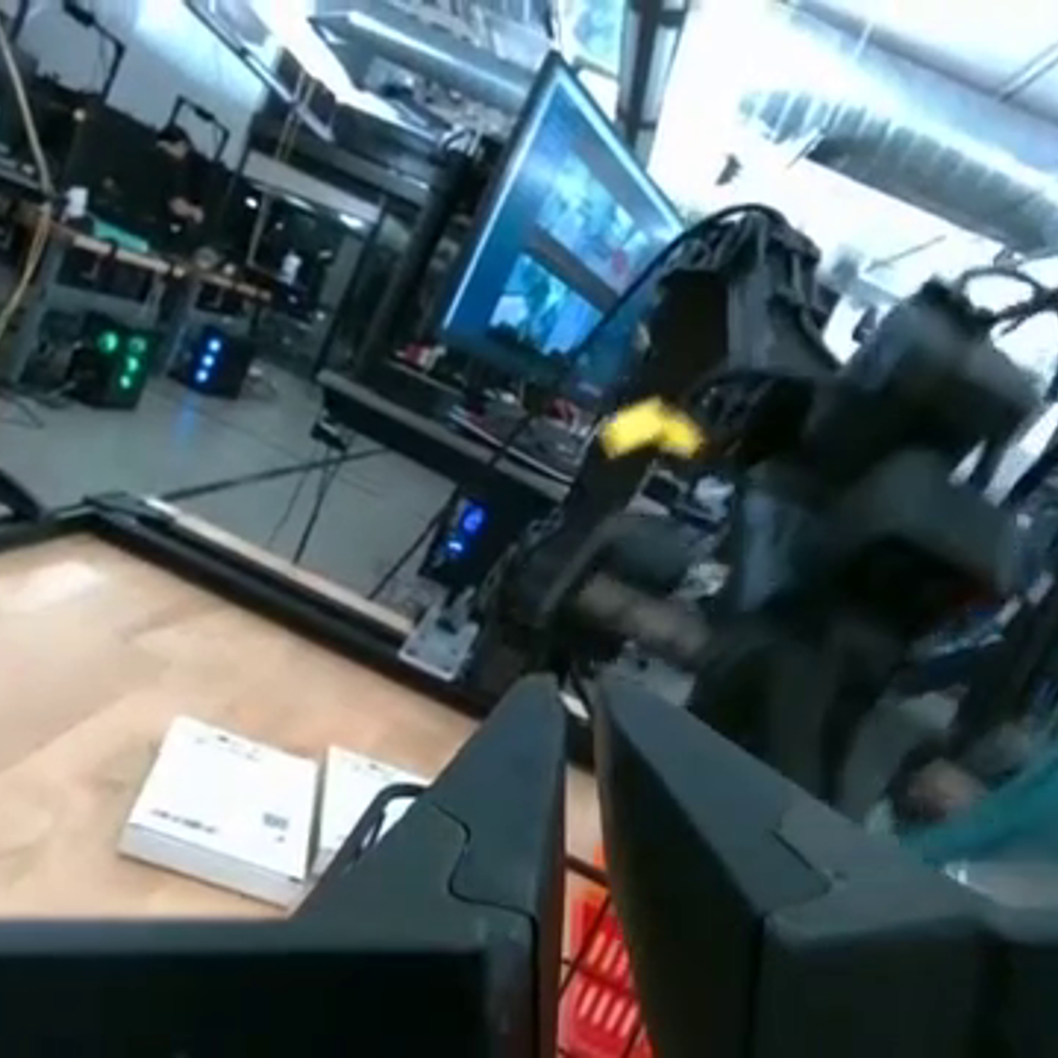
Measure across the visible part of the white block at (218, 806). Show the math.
Actual span ~ 8.3 cm
Endpoints: (145, 782), (310, 837)
Span in pixels = sqrt((310 - 145)**2 + (837 - 782)**2) = 174 px
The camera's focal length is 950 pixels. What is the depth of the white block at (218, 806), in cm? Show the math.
Depth = focal length * actual span / span in pixels = 950 * 8.3 / 174 = 45.3 cm
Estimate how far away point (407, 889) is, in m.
0.061
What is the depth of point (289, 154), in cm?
476.0
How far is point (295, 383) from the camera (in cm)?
494.7
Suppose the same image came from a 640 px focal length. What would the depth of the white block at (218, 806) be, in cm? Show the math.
Depth = focal length * actual span / span in pixels = 640 * 8.3 / 174 = 30.5 cm
